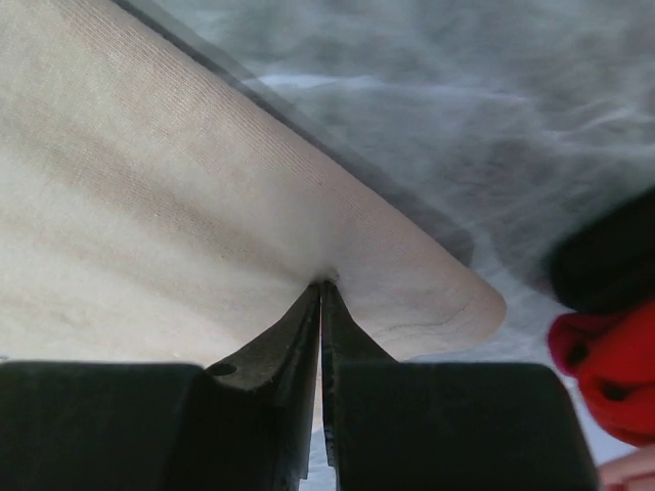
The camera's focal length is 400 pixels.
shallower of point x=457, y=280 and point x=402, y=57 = Point x=402, y=57.
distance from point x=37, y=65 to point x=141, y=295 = 8 centimetres.
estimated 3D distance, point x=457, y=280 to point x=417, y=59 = 9 centimetres.
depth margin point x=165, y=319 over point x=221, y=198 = 4 centimetres.
